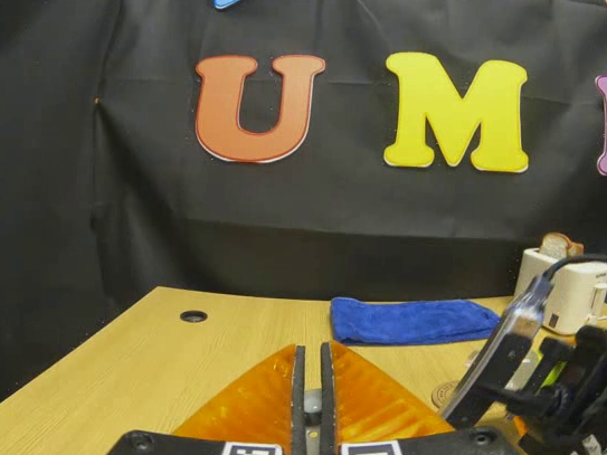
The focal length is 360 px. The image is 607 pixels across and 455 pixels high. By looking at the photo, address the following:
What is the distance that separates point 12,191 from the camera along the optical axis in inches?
22.62

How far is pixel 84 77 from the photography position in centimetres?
70.2

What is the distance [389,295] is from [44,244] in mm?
797

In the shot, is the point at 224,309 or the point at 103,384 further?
the point at 224,309

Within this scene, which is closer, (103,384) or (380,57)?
(103,384)

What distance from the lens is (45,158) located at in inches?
25.40

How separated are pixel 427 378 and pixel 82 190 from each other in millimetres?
853

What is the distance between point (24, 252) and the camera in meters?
0.61

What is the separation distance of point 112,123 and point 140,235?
0.33m

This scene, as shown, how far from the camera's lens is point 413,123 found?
721 millimetres

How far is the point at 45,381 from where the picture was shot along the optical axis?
342 mm

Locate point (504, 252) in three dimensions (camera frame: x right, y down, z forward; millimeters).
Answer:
(453, 71, 716)

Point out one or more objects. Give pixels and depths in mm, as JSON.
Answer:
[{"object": "folded blue cloth", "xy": [410, 320], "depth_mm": 634}, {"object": "white toaster", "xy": [569, 291], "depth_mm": 510}]

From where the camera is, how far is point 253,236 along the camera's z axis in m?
0.79

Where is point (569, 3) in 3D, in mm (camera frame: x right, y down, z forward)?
(754, -689, 591)

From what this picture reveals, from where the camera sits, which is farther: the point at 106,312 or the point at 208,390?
the point at 106,312

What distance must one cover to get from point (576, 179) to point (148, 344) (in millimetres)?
965

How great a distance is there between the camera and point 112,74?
757mm
